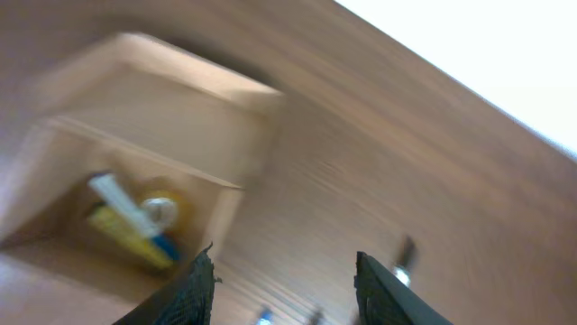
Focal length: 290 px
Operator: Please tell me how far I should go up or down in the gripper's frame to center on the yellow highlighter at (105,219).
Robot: down: 14.6 cm
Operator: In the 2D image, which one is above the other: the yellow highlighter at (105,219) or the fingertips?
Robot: the yellow highlighter at (105,219)
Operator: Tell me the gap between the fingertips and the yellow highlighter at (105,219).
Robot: 35.4 cm
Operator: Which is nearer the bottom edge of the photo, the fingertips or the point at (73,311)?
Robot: the point at (73,311)
